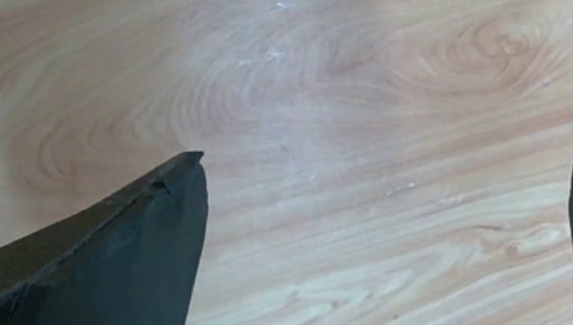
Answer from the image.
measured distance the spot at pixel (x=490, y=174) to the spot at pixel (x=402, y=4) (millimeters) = 86
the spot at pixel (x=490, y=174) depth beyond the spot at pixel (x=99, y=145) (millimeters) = 59
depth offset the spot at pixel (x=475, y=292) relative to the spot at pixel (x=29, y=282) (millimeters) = 227
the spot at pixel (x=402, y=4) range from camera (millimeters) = 276
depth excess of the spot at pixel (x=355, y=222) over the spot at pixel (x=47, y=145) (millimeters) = 45
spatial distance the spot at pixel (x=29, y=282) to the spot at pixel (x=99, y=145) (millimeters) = 164
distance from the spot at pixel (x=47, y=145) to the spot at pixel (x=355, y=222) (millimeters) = 116
